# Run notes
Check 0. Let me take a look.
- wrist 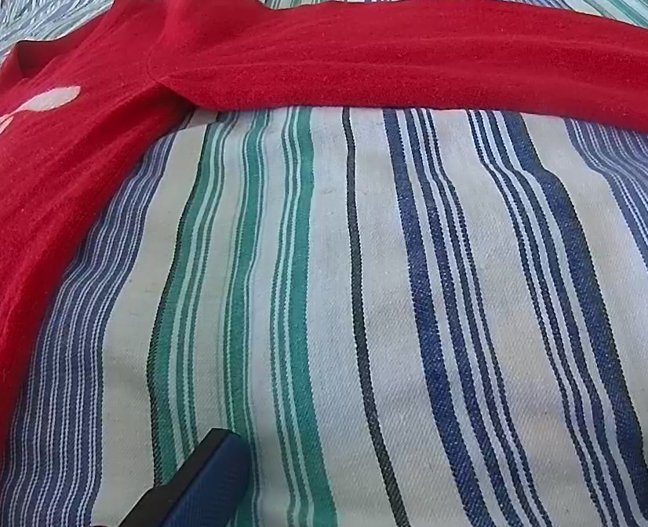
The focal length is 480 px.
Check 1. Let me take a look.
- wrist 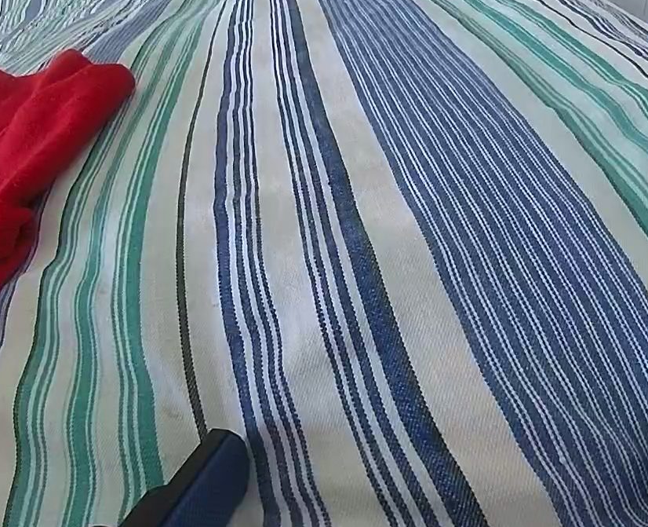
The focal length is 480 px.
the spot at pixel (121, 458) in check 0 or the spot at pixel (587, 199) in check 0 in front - the spot at pixel (121, 458) in check 0
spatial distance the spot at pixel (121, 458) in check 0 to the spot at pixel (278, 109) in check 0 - 0.145 m
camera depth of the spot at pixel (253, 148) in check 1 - 0.187 m
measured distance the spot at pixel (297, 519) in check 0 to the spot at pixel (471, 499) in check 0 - 0.035 m
